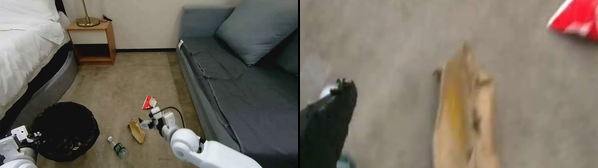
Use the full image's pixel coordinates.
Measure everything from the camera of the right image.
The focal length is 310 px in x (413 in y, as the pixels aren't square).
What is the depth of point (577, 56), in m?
0.487
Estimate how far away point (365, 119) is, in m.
0.439
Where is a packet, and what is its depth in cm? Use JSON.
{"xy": [597, 7], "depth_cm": 49.9}
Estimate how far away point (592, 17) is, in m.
0.492
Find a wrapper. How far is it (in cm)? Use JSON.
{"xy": [466, 151], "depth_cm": 36.9}
